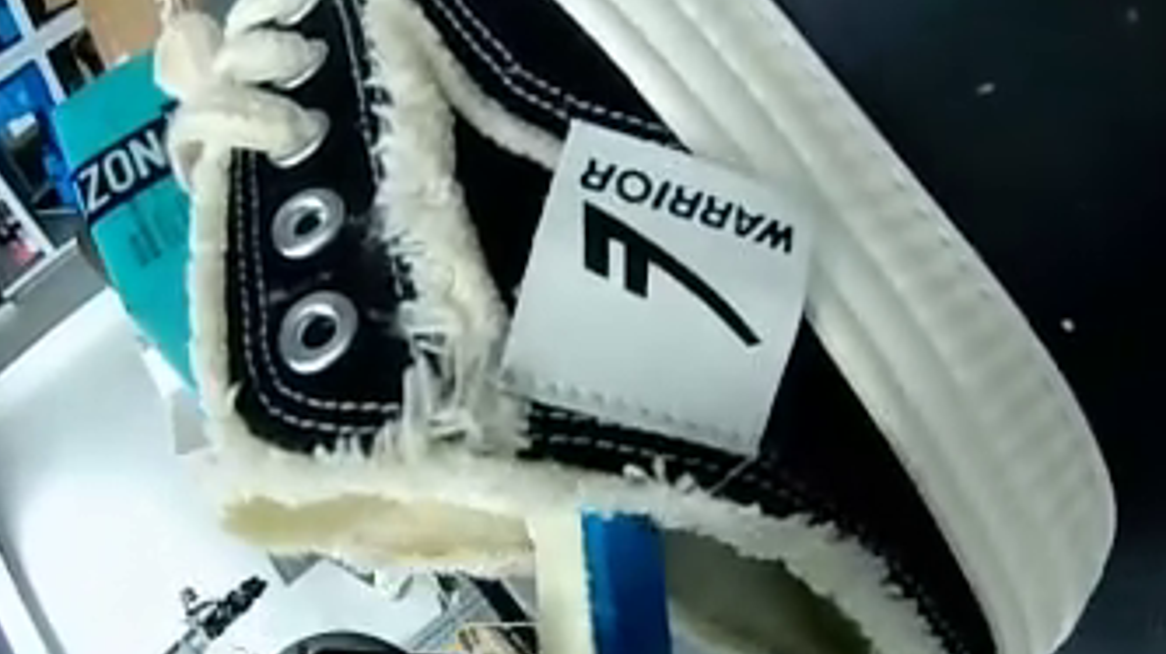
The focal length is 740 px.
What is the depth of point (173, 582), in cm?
309.2
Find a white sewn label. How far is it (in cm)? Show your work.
Location: (663, 299)
Edge pixels: (530, 252), (795, 331)
Size in pixels = √((795 − 530)² + (331 − 252)²) = 277 px
Physical size ≈ 3.6 cm
Depth = focal length × physical size / size in pixels = 740 × 3.6 / 277 = 9.6 cm
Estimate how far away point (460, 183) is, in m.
0.098
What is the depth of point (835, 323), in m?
0.095
